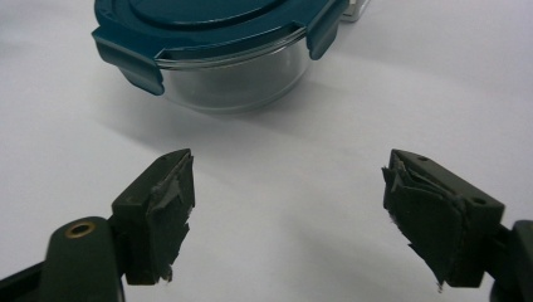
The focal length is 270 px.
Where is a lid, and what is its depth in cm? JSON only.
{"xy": [153, 33], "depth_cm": 14.5}
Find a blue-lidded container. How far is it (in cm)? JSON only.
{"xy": [228, 49], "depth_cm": 13.3}
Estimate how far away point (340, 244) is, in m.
0.141
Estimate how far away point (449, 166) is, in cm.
15.8
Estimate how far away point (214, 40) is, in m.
0.134
